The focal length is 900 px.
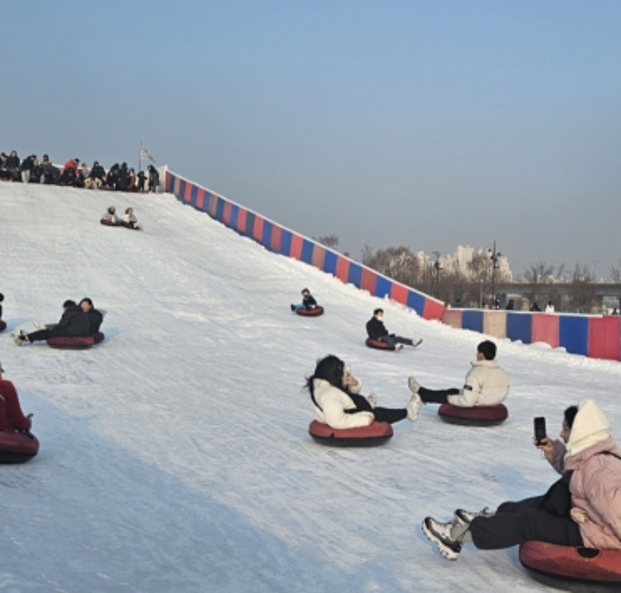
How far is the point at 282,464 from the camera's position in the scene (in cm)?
744

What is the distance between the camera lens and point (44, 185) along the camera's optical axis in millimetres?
28997

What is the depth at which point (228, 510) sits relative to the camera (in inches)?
238

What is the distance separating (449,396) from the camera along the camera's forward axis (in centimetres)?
968

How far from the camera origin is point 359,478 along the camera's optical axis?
7.11 m

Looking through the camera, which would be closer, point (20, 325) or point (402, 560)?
point (402, 560)

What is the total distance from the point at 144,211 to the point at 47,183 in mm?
4899

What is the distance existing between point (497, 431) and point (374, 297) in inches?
464

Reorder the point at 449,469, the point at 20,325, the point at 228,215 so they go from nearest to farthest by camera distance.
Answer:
the point at 449,469, the point at 20,325, the point at 228,215

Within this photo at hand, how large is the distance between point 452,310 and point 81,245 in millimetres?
8729

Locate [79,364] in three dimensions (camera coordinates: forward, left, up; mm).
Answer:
(11713, 2972, -865)

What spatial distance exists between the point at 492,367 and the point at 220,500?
4.21m

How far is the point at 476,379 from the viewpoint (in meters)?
9.45

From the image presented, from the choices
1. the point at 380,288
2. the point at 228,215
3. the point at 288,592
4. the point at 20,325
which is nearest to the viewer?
the point at 288,592

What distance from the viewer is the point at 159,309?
16.7 m

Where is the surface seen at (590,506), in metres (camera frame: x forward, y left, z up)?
(4.61, -1.41, -1.05)

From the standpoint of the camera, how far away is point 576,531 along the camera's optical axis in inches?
187

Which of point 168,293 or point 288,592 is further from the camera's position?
point 168,293

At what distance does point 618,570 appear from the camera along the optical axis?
4591 millimetres

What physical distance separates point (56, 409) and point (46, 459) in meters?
2.23

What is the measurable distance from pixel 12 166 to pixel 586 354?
71.0 feet

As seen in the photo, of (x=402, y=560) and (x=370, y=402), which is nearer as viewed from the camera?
(x=402, y=560)

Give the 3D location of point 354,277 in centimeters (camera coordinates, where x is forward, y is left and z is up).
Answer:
(2212, -107, 48)
